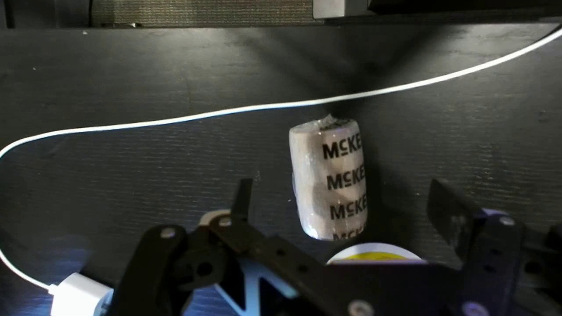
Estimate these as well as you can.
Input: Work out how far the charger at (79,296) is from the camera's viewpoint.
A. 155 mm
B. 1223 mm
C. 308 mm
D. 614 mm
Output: C.
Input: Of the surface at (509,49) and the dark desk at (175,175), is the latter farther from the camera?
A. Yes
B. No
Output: A.
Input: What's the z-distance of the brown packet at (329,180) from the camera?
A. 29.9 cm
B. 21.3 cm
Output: B.
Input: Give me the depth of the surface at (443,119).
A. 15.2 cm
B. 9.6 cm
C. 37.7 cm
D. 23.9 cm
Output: D.
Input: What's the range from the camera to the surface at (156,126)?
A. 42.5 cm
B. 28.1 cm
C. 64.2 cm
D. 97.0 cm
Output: B.
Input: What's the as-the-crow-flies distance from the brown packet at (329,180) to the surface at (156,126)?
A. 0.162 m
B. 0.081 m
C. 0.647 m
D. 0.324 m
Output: A.
